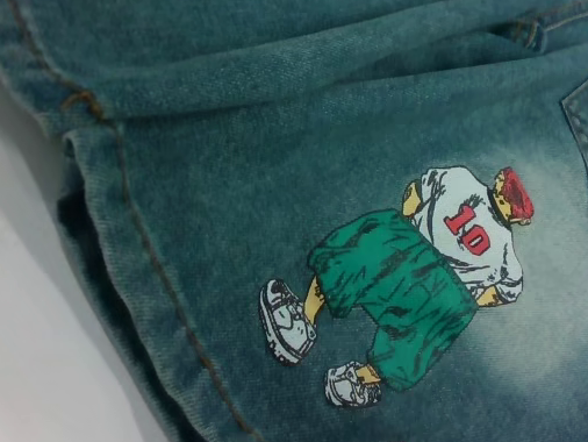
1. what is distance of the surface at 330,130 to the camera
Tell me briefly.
The surface at 330,130 appears at a camera distance of 239 millimetres.
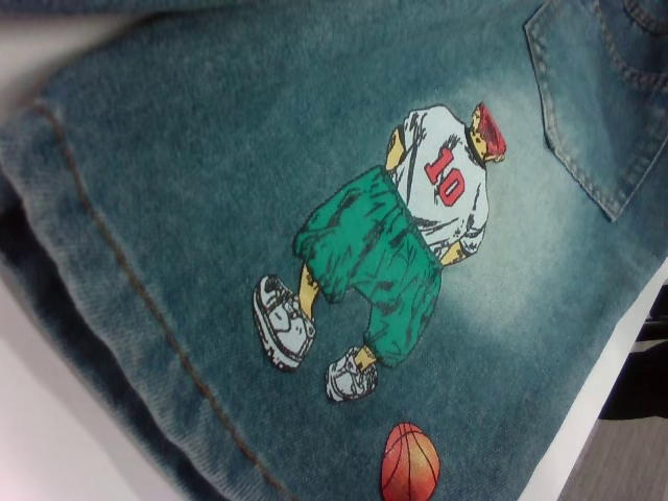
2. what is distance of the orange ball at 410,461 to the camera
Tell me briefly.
The orange ball at 410,461 appears at a camera distance of 191 millimetres.
